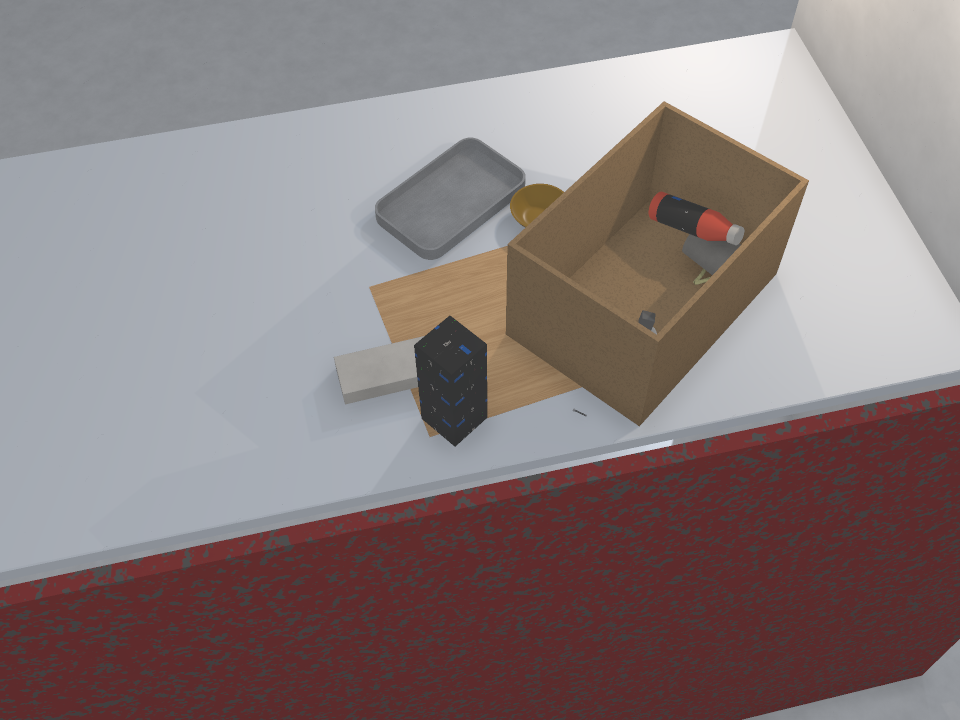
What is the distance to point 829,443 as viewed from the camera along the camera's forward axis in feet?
3.790

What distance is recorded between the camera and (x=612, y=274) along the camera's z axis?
5.825ft

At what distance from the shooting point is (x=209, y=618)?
1158mm

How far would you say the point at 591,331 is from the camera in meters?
1.532

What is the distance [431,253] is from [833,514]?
0.778 meters

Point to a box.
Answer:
[452,380]

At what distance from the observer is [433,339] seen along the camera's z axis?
147.1 centimetres

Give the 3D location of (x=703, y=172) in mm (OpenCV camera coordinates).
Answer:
(355, -298, 1723)

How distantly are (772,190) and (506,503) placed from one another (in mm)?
800

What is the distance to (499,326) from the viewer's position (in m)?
1.722

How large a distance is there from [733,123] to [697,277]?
0.378m

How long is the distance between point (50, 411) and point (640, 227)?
38.85 inches

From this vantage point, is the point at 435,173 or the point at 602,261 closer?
the point at 602,261

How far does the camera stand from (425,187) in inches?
74.30

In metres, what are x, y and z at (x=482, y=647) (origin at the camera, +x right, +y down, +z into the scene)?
(0.003, 0.379, 1.431)

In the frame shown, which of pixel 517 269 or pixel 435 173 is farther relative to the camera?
pixel 435 173

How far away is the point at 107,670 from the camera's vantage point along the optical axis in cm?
120.9

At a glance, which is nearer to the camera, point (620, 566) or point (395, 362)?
point (620, 566)
